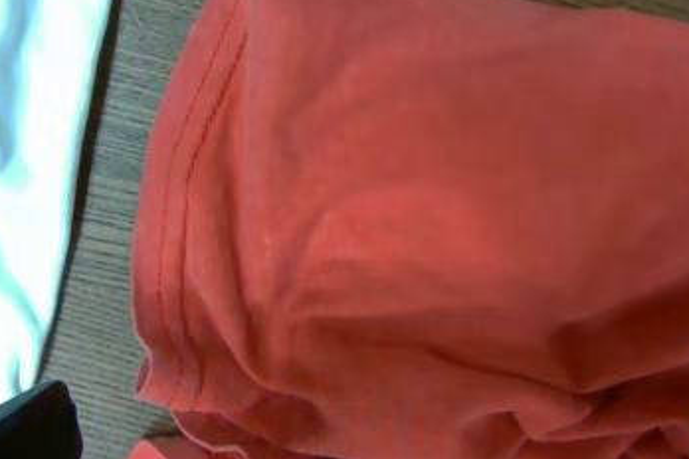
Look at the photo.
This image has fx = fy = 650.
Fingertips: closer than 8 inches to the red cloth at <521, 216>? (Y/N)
Y

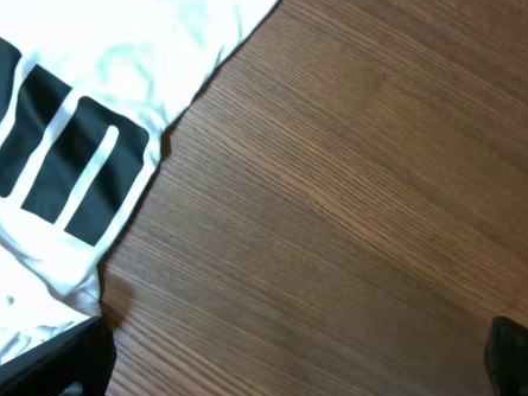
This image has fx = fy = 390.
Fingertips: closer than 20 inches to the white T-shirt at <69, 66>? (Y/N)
Y

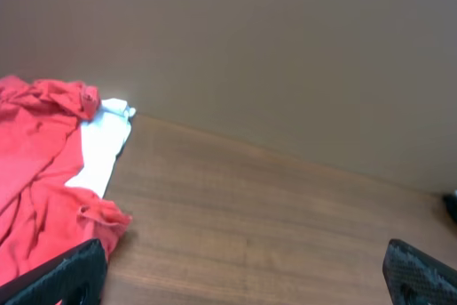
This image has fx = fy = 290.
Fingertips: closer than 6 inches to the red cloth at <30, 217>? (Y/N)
N

